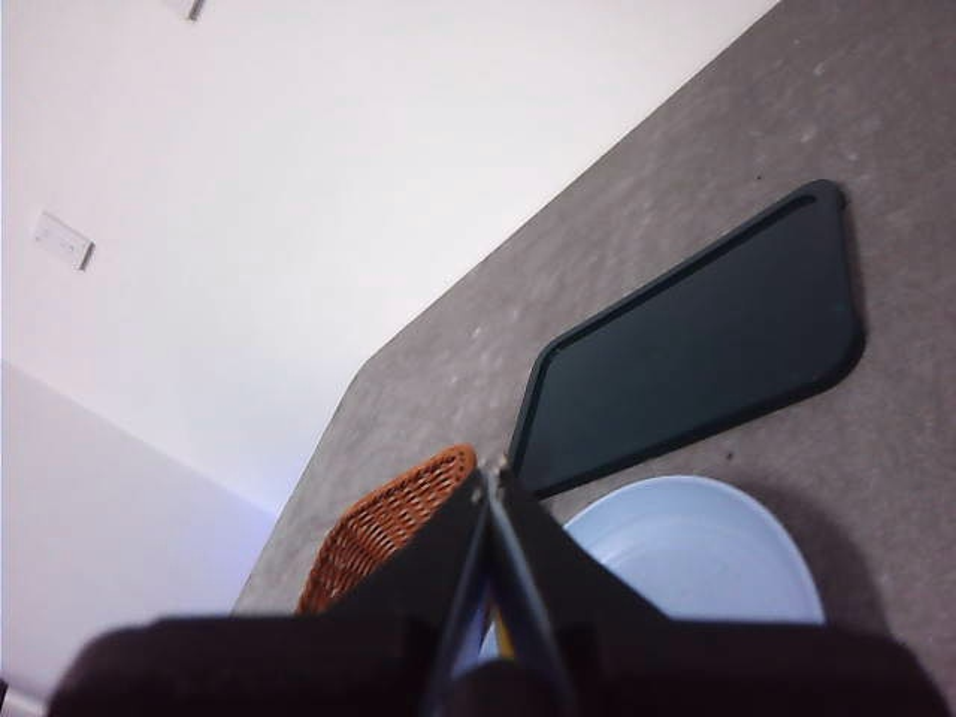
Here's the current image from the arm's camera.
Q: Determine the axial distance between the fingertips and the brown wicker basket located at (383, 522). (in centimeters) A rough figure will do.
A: 35cm more.
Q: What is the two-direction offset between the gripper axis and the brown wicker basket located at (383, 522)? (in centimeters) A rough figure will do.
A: The gripper should go 9cm to the left and 25cm down.
